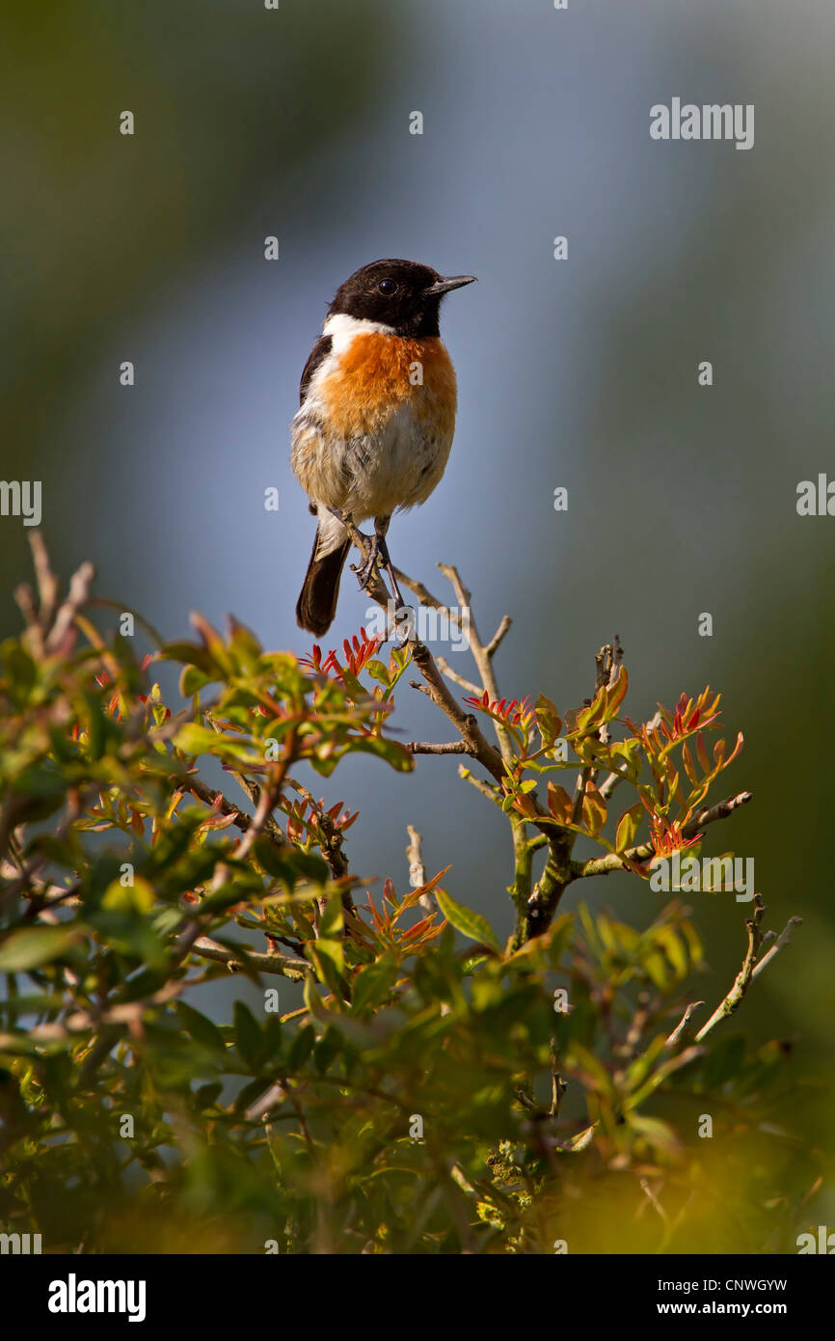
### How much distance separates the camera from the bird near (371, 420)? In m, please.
It's 0.521 meters away.

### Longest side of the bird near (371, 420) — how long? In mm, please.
Estimated 120 millimeters.

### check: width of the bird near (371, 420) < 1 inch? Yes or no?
no

